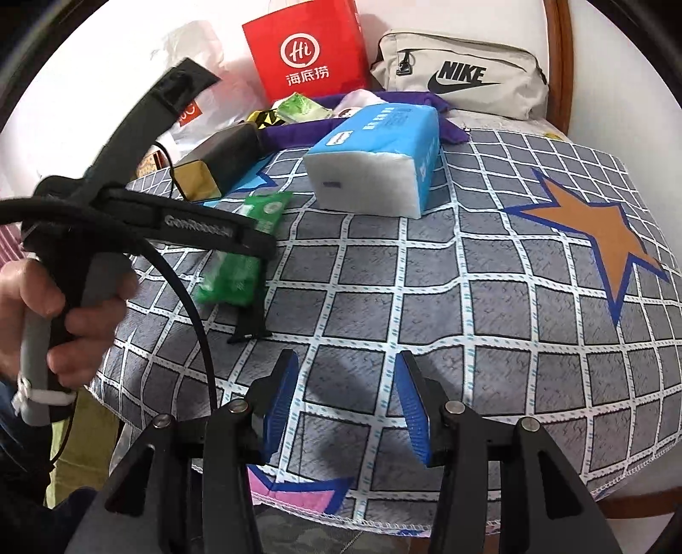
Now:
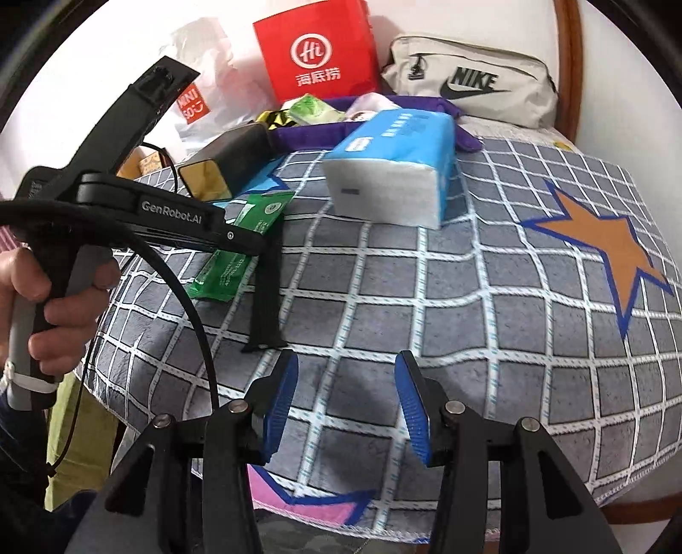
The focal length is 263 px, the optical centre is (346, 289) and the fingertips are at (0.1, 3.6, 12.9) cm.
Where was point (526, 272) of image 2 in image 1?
[507, 258]
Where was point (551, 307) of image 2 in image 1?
[535, 292]
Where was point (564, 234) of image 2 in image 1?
[551, 220]
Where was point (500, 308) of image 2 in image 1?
[479, 294]
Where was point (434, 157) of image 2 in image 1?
[413, 147]
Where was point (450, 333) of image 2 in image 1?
[429, 320]
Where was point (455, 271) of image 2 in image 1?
[436, 259]
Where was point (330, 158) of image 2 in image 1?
[312, 153]
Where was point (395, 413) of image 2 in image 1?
[374, 400]
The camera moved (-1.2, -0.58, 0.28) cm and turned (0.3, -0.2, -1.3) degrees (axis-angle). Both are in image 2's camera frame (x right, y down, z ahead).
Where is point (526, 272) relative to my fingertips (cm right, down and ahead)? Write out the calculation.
Match in image 1: (507, 258)
Lens distortion: too large to triangulate
Depth ≈ 13.7 cm
Right of the camera ≈ 11.3 cm
Down from the camera ≈ -1.0 cm
From the fingertips = (right, down, depth) - fingertips = (11.3, -1.0, 13.7) - (0.1, 3.6, 12.9) = (11.2, -4.6, 0.8) cm
Is that point where the fingertips would close? no
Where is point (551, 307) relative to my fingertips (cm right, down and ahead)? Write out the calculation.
Match in image 1: (535, 292)
Lens distortion: too large to triangulate
Depth ≈ 12.4 cm
Right of the camera ≈ 12.5 cm
Down from the camera ≈ 1.1 cm
From the fingertips = (right, down, depth) - fingertips = (12.5, 1.1, 12.4) - (0.1, 3.6, 12.9) = (12.4, -2.5, -0.5) cm
Is that point where the fingertips would close? no
